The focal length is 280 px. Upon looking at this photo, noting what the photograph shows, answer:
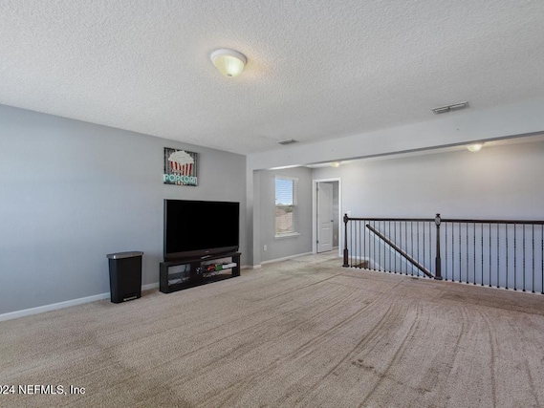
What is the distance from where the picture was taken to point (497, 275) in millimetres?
5250

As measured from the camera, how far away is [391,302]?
3769 mm

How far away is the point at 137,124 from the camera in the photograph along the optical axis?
4112mm

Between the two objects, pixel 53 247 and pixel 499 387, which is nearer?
pixel 499 387

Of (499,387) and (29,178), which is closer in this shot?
(499,387)

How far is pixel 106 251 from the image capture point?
4195 millimetres

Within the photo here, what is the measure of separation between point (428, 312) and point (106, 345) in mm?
3526

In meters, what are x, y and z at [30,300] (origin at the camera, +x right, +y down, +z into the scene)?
(-2.95, 1.18, 3.60)

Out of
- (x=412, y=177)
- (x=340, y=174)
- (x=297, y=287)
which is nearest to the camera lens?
(x=297, y=287)

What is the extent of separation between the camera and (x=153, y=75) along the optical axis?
8.52ft

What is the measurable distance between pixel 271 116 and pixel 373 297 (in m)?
2.89

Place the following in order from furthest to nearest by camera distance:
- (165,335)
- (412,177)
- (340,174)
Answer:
(340,174) → (412,177) → (165,335)

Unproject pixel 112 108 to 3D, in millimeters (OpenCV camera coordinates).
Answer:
(-1897, -1141, 3470)

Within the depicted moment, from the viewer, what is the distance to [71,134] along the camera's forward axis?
12.8ft

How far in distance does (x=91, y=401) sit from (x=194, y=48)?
101 inches

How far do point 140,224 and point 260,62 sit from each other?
10.9 ft

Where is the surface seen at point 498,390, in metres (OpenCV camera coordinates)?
(1.58, 1.30, 1.91)

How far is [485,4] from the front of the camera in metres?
1.62

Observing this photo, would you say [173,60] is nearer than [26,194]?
Yes

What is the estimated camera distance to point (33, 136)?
3.64 metres

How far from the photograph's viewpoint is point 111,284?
401 centimetres

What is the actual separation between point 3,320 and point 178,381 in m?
2.71

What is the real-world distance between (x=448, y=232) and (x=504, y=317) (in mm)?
3014
